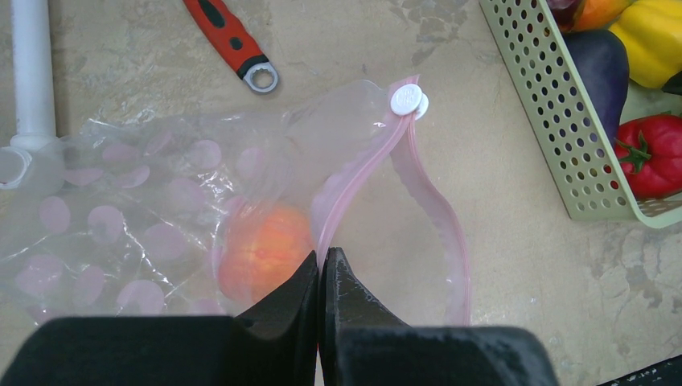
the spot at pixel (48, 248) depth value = 287 millimetres
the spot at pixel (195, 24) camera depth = 345 millimetres
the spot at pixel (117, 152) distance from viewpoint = 312 millimetres
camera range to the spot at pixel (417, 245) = 340 millimetres
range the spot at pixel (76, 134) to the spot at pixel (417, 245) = 338 millimetres
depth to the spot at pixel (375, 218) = 339 millimetres
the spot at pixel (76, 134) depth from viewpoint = 316 millimetres
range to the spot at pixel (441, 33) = 377 millimetres
